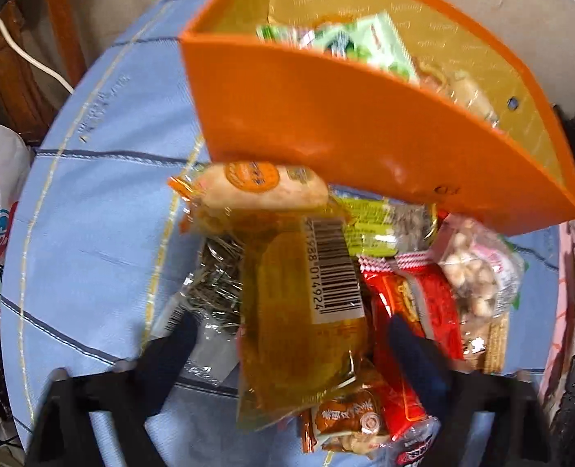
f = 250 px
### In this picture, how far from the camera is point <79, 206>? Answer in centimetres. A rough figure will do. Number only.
16

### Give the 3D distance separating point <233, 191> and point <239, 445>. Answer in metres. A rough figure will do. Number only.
0.19

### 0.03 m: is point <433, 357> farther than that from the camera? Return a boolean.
True

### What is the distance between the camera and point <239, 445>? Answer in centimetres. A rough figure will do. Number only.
14

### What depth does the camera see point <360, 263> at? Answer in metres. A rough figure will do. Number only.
0.13

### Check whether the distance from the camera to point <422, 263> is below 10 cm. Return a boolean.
False

